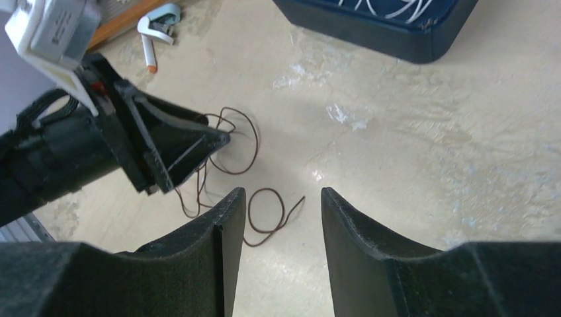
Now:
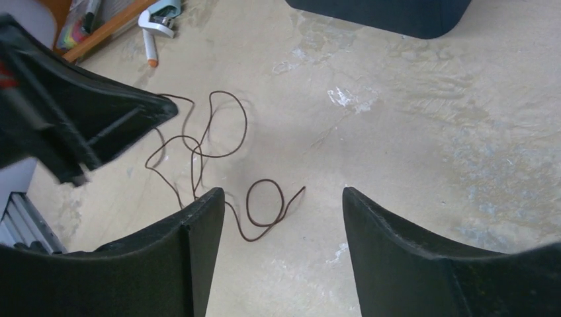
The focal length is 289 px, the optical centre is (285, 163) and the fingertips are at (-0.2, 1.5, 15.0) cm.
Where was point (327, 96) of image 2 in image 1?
[326, 112]
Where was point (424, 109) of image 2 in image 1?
[415, 130]
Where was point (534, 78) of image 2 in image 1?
[512, 107]
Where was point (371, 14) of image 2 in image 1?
[368, 38]
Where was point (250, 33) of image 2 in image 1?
[251, 46]
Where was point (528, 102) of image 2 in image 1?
[506, 128]
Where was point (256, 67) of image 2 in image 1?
[257, 80]
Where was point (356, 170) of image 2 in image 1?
[353, 183]
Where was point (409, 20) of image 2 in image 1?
[403, 47]
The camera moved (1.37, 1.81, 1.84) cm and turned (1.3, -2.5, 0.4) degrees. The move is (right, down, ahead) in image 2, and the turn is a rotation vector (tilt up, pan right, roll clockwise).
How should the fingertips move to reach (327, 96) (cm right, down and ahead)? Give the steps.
Same point in image 1: (326, 112)
Lens distortion: small
Corrected for the turn = (326, 112) rotated by (-1.3, 2.5, -0.4) degrees = (338, 118)
Parallax in y = 118 − 96 = 22 px
Pixels from centre = 118 − 163 = -45 px
Depth = (focal length × move down − pixels from centre × move ahead) ÷ parallax = (289 × 1.81 − (-45) × 1.84) ÷ 22 = (523.09 − (-82.8)) ÷ 22 = 605.89 ÷ 22 = 27.5 cm
Right of the camera = (x − centre x) × depth ÷ focal length = (327 − 285) × 27.5 ÷ 289 = 4.0 cm
Down from the camera = (y − centre y) × depth ÷ focal length = (96 − 163) × 27.5 ÷ 289 = -6.4 cm
From the fingertips = (right, down, depth) − fingertips = (4.0, -6.4, 27.5) − (-0.2, 1.5, 15.0) = (4.2, -7.9, 12.5) cm
Is that point where the fingertips would close? no
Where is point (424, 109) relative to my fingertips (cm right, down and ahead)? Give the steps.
Same point in image 1: (415, 130)
Lens distortion: small
Corrected for the turn = (415, 130) rotated by (-1.3, 2.5, -0.4) degrees = (430, 135)
Parallax in y = 135 − 109 = 26 px
Pixels from centre = 135 − 163 = -28 px
Depth = (focal length × move down − pixels from centre × move ahead) ÷ parallax = (289 × 1.81 − (-28) × 1.84) ÷ 26 = (523.09 − (-51.52)) ÷ 26 = 574.61 ÷ 26 = 22.1 cm
Right of the camera = (x − centre x) × depth ÷ focal length = (424 − 285) × 22.1 ÷ 289 = 10.6 cm
Down from the camera = (y − centre y) × depth ÷ focal length = (109 − 163) × 22.1 ÷ 289 = -4.1 cm
From the fingertips = (right, down, depth) − fingertips = (10.6, -4.1, 22.1) − (-0.2, 1.5, 15.0) = (10.8, -5.6, 7.1) cm
Is that point where the fingertips would close? no
